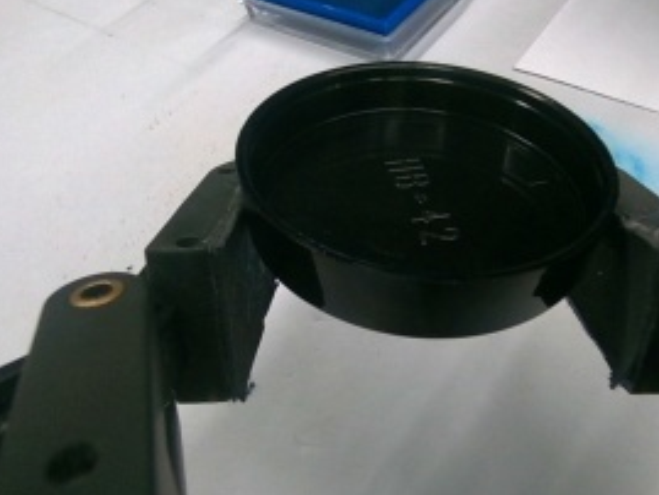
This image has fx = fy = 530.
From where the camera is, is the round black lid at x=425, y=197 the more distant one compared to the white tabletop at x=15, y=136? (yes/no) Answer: no
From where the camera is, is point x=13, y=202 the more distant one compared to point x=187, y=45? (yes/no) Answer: no
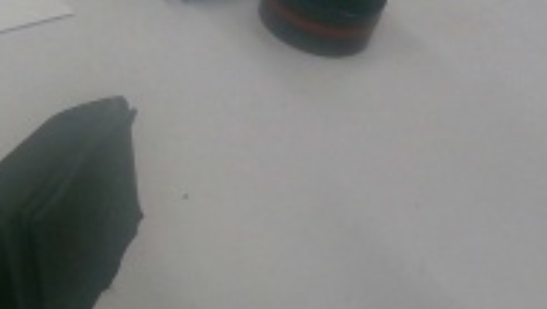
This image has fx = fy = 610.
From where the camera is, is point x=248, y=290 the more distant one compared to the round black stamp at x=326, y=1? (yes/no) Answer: no
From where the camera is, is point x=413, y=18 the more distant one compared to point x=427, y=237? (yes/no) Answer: yes
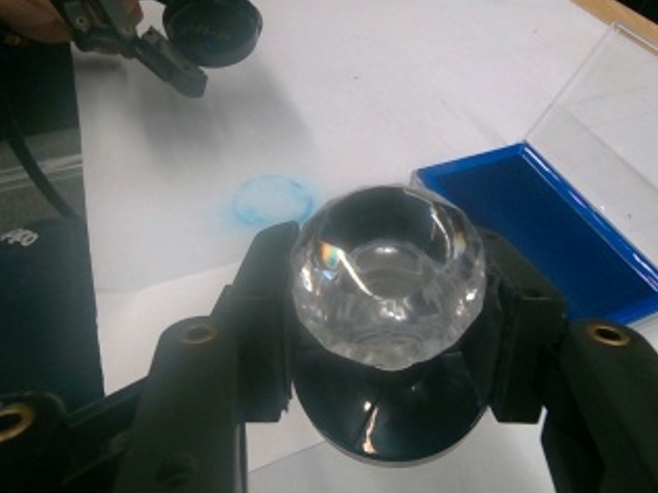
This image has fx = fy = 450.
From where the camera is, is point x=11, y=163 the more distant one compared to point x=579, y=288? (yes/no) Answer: yes
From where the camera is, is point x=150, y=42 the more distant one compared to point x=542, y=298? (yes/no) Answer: yes
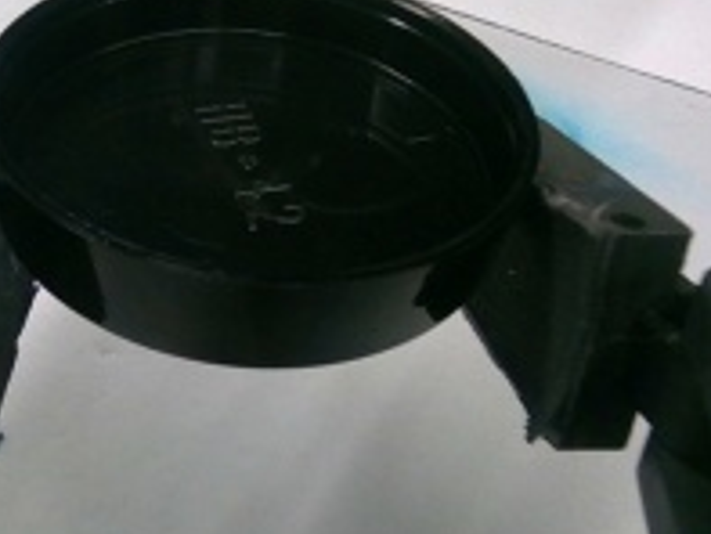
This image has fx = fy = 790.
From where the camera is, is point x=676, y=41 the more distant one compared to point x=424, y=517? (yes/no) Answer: yes
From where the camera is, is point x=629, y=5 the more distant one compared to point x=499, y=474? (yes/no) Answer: yes
